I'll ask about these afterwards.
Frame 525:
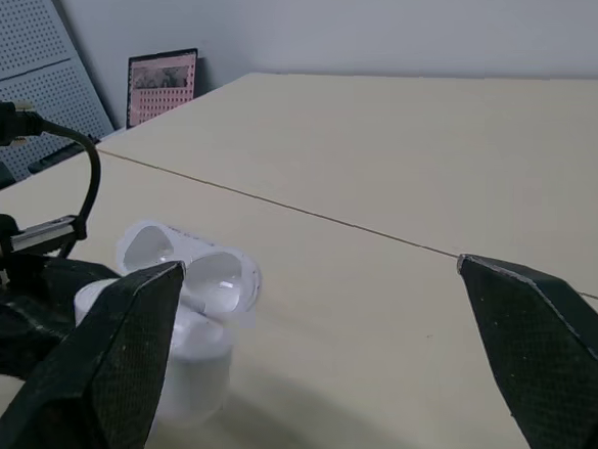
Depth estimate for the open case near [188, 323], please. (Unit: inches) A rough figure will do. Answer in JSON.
{"answer_in": 4}
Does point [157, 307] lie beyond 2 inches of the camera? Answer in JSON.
{"answer": true}
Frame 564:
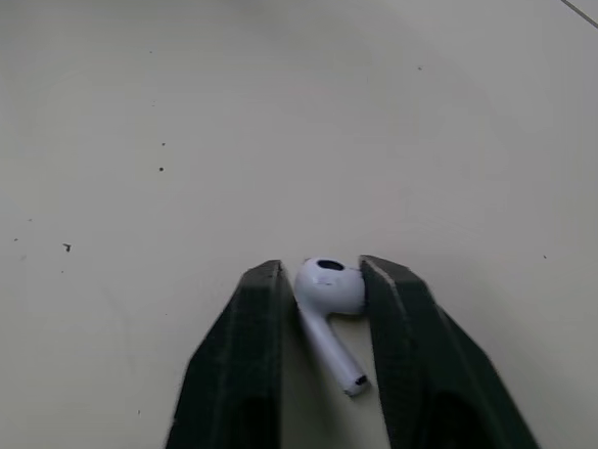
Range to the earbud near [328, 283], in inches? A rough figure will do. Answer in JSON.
{"answer_in": 4}
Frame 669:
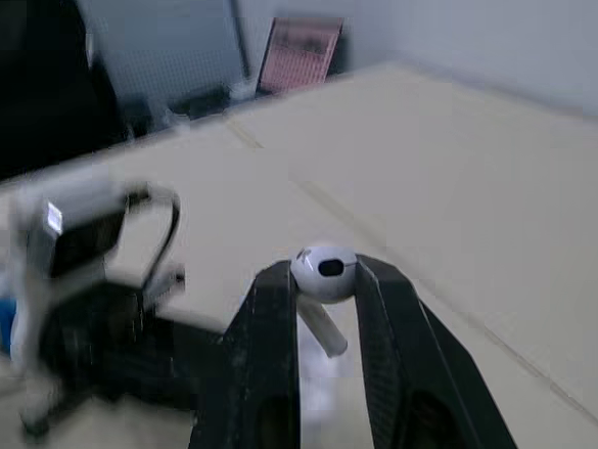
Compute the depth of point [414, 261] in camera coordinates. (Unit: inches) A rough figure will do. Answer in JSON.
{"answer_in": 14}
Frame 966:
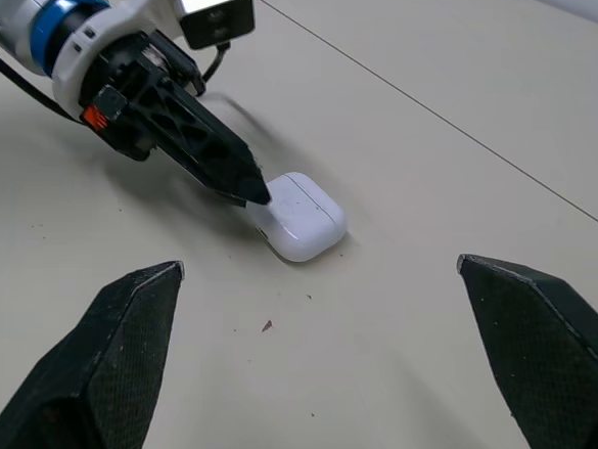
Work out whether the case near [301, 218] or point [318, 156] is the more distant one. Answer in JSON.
{"answer": "point [318, 156]"}
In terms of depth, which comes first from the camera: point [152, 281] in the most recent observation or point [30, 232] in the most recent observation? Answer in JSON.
{"answer": "point [152, 281] in the most recent observation"}
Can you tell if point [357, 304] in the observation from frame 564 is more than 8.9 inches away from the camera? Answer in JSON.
{"answer": false}
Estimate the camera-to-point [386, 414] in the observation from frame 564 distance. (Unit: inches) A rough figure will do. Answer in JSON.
{"answer_in": 3}
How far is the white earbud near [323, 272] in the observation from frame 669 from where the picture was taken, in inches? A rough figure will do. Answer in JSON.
{"answer_in": 4}
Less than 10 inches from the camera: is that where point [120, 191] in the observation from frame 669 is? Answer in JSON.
{"answer": true}
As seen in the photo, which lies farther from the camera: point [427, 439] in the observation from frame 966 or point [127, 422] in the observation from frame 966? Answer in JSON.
{"answer": "point [427, 439] in the observation from frame 966"}
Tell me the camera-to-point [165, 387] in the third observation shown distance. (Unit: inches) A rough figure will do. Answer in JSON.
{"answer_in": 7}
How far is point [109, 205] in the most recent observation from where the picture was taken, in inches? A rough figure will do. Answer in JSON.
{"answer_in": 10}
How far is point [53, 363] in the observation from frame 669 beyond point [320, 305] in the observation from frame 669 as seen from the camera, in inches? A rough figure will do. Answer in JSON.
{"answer_in": 3}
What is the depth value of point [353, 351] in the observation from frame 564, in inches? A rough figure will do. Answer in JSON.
{"answer_in": 4}
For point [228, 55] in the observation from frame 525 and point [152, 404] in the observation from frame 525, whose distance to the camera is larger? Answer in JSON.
{"answer": "point [228, 55] in the observation from frame 525"}
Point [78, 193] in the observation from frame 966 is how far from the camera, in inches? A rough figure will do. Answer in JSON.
{"answer_in": 10}
